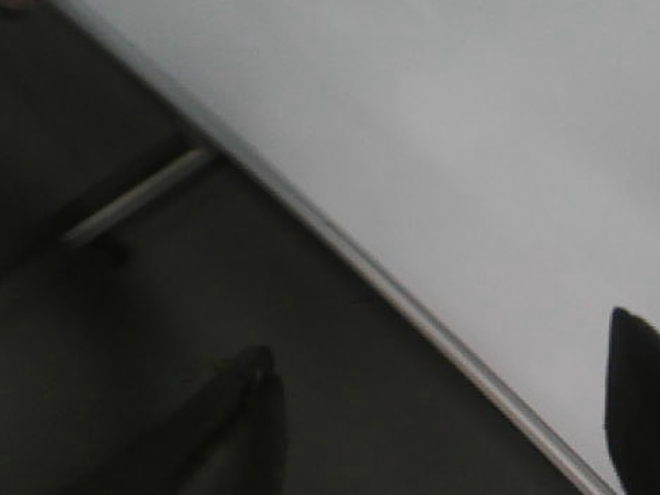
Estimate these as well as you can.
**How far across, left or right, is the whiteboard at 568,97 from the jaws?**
right by 6.7 centimetres

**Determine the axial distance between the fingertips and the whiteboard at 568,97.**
approx. 27.6 centimetres

